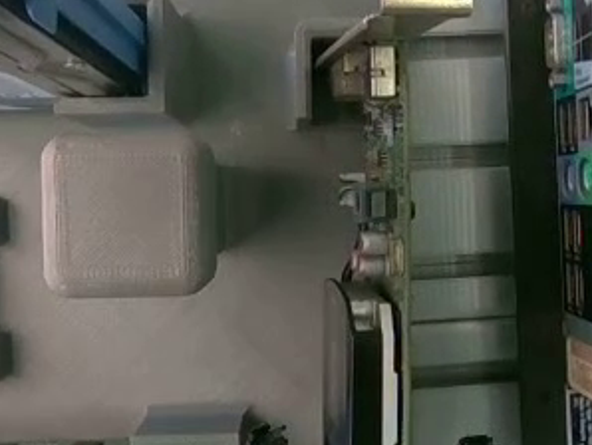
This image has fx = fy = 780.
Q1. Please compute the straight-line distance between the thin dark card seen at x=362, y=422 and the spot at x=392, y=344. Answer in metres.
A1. 0.022 m

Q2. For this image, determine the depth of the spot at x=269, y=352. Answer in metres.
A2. 0.279 m

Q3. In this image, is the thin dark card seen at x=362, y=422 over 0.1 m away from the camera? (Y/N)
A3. Y

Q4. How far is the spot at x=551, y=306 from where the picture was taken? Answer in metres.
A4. 0.263 m

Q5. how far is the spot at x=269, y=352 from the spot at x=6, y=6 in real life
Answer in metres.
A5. 0.166 m

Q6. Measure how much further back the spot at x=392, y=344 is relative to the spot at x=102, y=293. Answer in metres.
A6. 0.061 m

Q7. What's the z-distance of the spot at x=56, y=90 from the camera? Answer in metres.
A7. 0.228 m

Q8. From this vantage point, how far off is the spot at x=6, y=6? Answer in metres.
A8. 0.142 m

